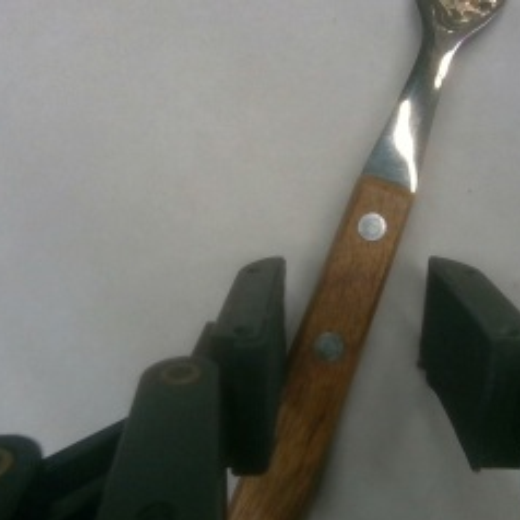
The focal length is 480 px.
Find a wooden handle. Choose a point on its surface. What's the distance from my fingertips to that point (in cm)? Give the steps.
Where the fingertips would meet: pixel (349, 298), depth ≈ 11.2 cm
Wooden handle: pixel (272, 497), depth ≈ 9.8 cm
Ahead = object depth - fingertip depth = 9.8 - 11.2 = -1.4 cm
Right of the fingertips ≈ -1.7 cm
Down from the fingertips ≈ 4.0 cm
Total distance = √(ahead² + right² + down²) = √((-1.4)² + (-1.7)² + 4.0²) = 4.6 cm
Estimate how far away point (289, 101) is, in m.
0.120
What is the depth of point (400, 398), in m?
0.109
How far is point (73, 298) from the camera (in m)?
0.116
